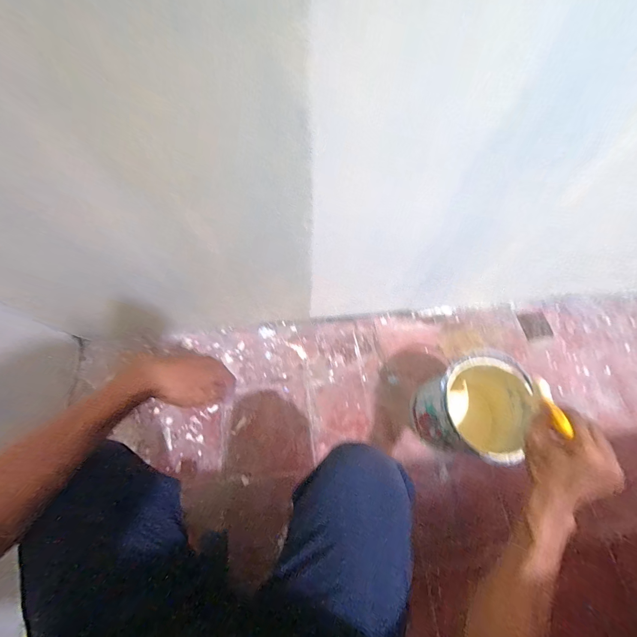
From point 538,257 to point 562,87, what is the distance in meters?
0.491

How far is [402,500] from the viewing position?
0.338 metres

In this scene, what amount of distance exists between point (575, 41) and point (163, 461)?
2.842 feet

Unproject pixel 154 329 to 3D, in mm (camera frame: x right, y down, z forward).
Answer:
(-399, 27, 705)

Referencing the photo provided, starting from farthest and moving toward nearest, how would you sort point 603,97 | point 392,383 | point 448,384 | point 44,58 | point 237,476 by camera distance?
point 392,383
point 237,476
point 448,384
point 603,97
point 44,58

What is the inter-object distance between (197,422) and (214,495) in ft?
0.501

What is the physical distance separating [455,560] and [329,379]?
1.433 ft

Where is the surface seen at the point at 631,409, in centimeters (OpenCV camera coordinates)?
(79.1, 23.0, 73.0)

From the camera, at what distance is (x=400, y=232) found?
0.505m

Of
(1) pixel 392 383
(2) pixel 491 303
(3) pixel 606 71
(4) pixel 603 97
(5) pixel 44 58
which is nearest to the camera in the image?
(5) pixel 44 58

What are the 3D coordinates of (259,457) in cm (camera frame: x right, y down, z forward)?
(-12.9, 30.6, 63.5)

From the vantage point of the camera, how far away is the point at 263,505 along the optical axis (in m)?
0.593

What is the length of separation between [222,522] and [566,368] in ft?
2.959

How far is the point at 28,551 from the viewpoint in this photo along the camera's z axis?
286mm

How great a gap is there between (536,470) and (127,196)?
2.100ft

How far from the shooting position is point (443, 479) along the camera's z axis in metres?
0.638

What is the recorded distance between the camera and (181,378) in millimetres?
338

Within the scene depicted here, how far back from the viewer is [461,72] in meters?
0.303

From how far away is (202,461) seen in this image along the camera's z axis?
619 mm

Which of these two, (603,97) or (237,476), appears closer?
(603,97)

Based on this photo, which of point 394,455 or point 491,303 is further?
point 491,303

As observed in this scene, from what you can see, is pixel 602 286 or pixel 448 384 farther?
pixel 602 286

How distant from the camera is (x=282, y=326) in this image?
2.486ft
